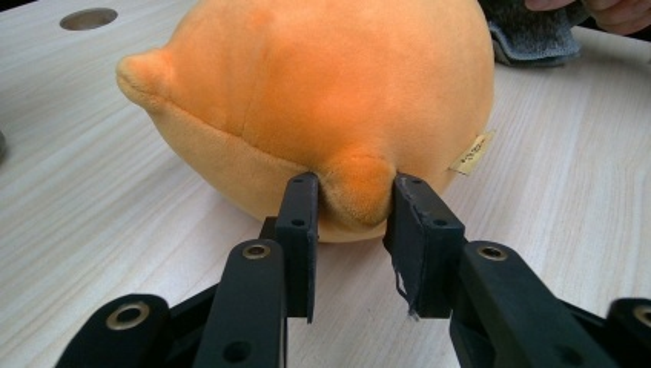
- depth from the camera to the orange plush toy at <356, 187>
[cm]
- In this image, the depth of the orange plush toy at <356, 187> is roughly 8.9 centimeters.
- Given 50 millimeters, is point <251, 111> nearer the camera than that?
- No.
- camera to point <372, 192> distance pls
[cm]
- Along the camera's viewing axis, point <372, 192> is 9.0 centimeters out.
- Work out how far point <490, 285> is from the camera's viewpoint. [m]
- From the lens, point <490, 285> is about 0.060 meters away.
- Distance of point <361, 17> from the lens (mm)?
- The z-distance from the camera to point <361, 17> is 89 millimeters.
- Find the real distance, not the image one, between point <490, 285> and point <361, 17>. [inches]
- Point <361, 17> lies at a distance from point <490, 285> of about 2.8 inches.
